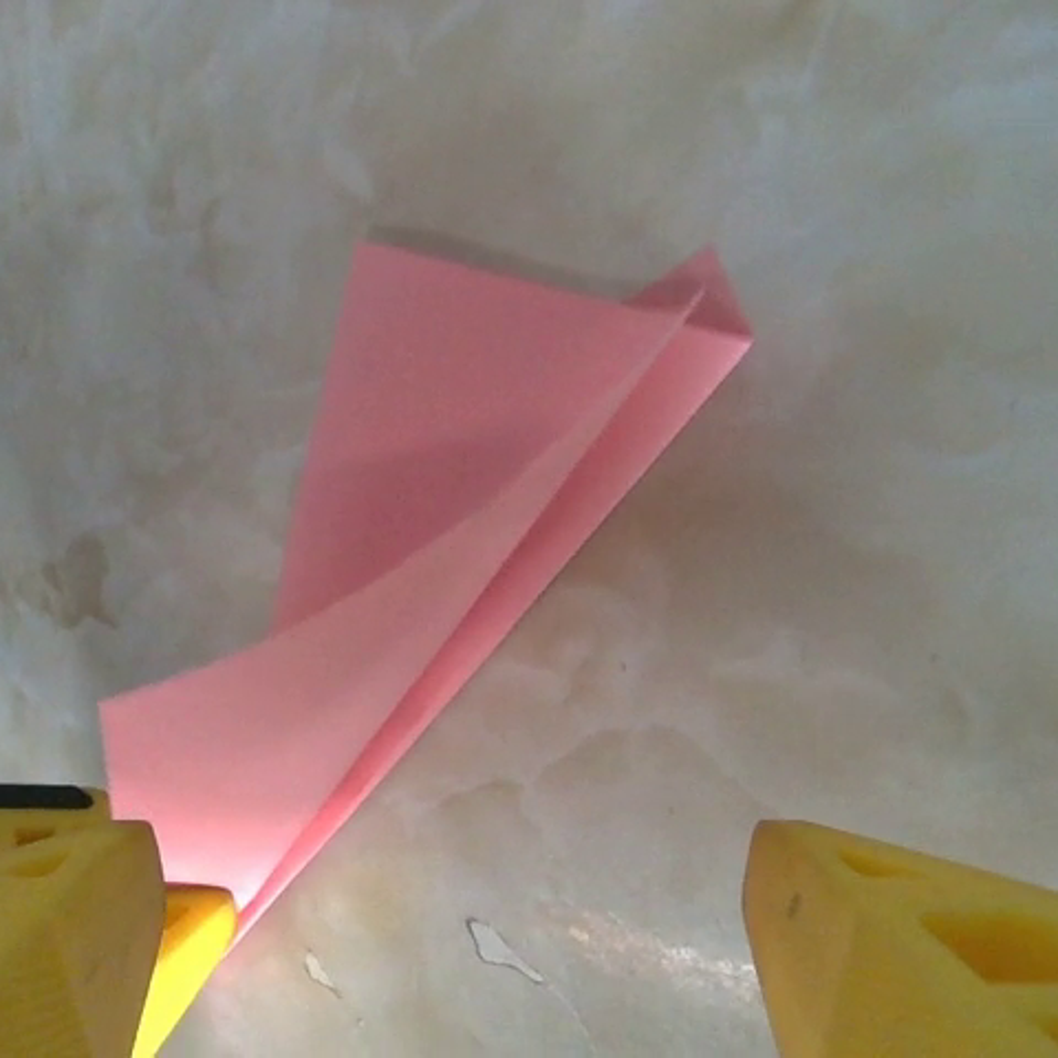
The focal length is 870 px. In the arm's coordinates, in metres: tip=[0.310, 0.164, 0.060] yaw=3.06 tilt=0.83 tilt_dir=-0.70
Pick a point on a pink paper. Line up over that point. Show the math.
Pink paper: at (497, 406)
Spot straight below the gripper: (674, 770)
Gap right in the picture: about -0.032 m
Gap up in the picture: about 0.058 m
Picture right, in the arm's axes = (cos(yaw), sin(yaw)) = (cos(3.06), sin(3.06)) = (-0.997, 0.082)
Picture up, in the arm's axes = (-sin(yaw), cos(yaw)) = (-0.082, -0.997)
Move = gap right * picture right + gap up * picture up = -0.032 * (-0.997, 0.082) + 0.058 * (-0.082, -0.997) = (0.027, -0.060) m
New position = tip + move = (0.310, 0.164) + (0.027, -0.060) = (0.337, 0.104) m
Distance to move = sqrt(0.027^2 + (-0.060)^2) = 0.066 m
Lined up to begin with (within 0.02 m)? 0.066 >= 0.02, so no
